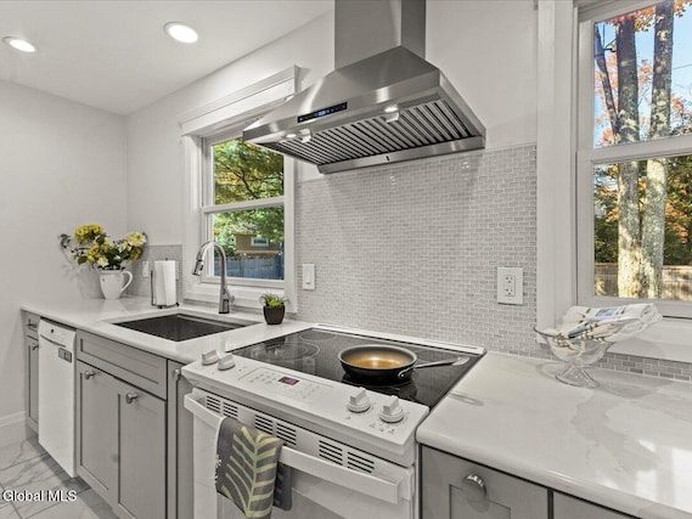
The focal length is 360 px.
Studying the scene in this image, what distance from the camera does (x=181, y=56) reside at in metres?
2.10

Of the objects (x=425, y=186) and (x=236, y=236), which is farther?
(x=236, y=236)

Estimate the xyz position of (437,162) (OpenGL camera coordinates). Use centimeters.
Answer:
(36, 38, -143)

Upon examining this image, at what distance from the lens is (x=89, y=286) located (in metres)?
2.77

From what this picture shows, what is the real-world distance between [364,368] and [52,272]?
104 inches

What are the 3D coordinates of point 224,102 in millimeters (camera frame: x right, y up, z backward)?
(-732, 944, -2167)

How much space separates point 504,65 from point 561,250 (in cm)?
68

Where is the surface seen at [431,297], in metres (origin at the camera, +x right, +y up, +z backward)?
(0.34, -0.15, -1.44)

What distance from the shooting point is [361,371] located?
1010 millimetres

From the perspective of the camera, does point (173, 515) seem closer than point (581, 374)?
No

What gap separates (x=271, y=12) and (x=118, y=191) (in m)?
2.01

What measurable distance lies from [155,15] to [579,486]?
2333 millimetres

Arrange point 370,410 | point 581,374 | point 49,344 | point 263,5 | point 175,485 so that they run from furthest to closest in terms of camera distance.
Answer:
point 49,344 → point 263,5 → point 175,485 → point 581,374 → point 370,410

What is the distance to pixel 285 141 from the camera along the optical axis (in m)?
1.33

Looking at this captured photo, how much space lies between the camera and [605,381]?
1056 millimetres

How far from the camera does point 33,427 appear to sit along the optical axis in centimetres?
231

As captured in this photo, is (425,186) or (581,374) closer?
(581,374)

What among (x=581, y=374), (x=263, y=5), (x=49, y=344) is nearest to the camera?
(x=581, y=374)

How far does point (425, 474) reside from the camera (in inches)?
30.1

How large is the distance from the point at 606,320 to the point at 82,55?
281cm

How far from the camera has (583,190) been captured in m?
1.23

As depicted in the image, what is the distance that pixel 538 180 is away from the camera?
47.4 inches

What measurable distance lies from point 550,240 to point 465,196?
33 centimetres
